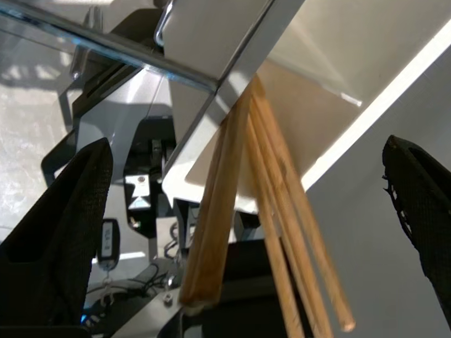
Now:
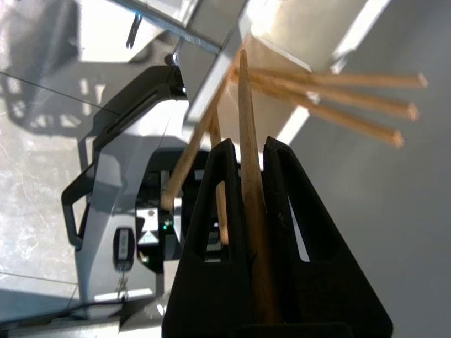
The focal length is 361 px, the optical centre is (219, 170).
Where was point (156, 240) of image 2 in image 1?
[148, 205]
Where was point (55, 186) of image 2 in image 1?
[37, 142]
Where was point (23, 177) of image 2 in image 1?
[1, 133]
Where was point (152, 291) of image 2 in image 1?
[144, 254]
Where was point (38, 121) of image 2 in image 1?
[11, 72]
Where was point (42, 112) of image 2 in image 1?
[14, 62]
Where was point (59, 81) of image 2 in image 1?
[30, 26]
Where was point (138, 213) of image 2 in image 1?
[128, 179]
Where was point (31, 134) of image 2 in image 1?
[4, 87]
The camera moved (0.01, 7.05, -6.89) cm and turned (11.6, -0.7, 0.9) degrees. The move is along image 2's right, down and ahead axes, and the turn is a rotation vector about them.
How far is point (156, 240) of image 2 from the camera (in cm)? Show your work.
Match in image 1: (148, 205)
Lens distortion: small
Corrected for the turn = (148, 205) rotated by (-11.6, 0.7, -0.9) degrees = (151, 282)
Disparity in y = 282 - 240 = 42 px
Pixels from centre = 282 - 170 = 112 px
Depth = (focal length * move down - pixels from centre * move ahead) / disparity = (361 * 7.05 - 112 * (-6.89)) / 42 = (2545.05 - (-771.68)) / 42 = 3316.73 / 42 = 79.0 cm
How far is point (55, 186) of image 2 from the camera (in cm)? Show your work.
Match in image 1: (37, 142)
Lens distortion: small
Corrected for the turn = (37, 142) rotated by (-11.6, 0.7, -0.9) degrees = (42, 218)
Disparity in y = 218 - 186 = 32 px
Pixels from centre = 218 - 170 = 48 px
Depth = (focal length * move down - pixels from centre * move ahead) / disparity = (361 * 7.05 - 48 * (-6.89)) / 32 = (2545.05 - (-330.72)) / 32 = 2875.77 / 32 = 89.9 cm
